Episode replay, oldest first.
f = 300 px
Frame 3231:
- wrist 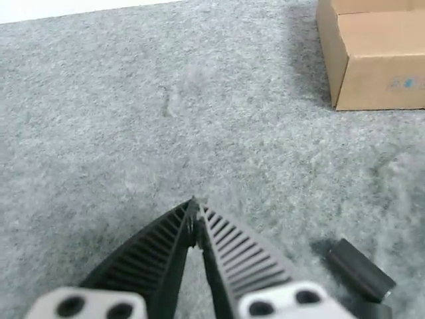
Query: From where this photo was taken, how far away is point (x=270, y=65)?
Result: ~29.4 cm
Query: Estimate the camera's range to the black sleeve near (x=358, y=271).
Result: ~15.8 cm
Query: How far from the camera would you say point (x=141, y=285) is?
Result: ~8.3 cm
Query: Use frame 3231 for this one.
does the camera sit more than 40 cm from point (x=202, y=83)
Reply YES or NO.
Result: NO
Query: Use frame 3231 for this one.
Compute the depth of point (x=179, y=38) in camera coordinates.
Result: ~34.7 cm
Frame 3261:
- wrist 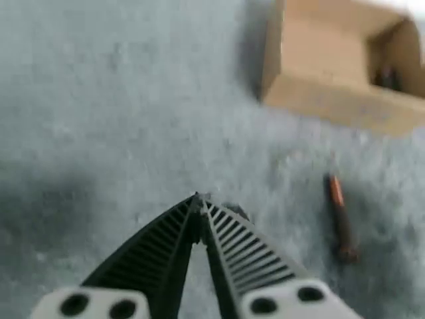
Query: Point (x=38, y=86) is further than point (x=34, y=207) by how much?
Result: ~5.7 cm
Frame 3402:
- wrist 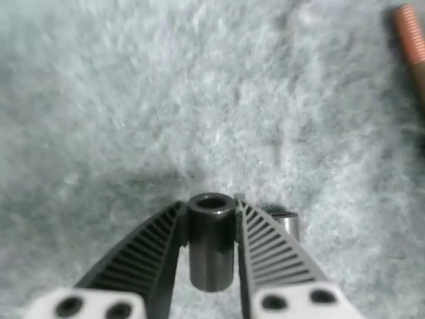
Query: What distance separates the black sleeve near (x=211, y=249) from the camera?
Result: ~11.7 cm
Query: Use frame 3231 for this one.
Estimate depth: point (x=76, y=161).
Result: ~25.2 cm
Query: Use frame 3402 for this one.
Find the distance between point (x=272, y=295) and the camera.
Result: ~7.2 cm
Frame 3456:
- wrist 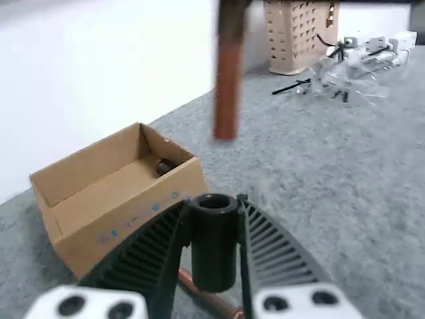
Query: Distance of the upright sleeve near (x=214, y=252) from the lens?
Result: ~12.0 cm
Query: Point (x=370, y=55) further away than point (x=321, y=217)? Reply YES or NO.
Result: YES
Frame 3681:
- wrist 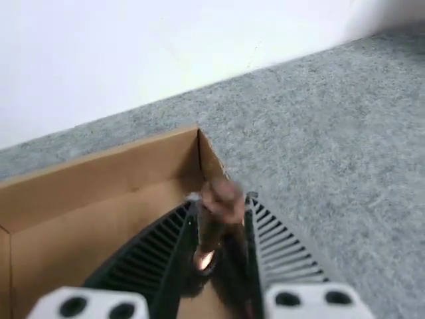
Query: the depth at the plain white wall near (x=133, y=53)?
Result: ~25.5 cm
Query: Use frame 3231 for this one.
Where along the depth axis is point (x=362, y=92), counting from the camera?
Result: ~22.5 cm
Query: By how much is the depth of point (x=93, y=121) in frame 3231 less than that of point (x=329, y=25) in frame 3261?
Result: 8.4 cm
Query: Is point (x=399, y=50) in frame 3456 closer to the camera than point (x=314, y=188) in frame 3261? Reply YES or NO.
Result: NO
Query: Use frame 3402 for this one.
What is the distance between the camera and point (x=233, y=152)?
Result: ~14.9 cm
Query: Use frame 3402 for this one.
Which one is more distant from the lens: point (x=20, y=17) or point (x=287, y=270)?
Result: Point (x=20, y=17)
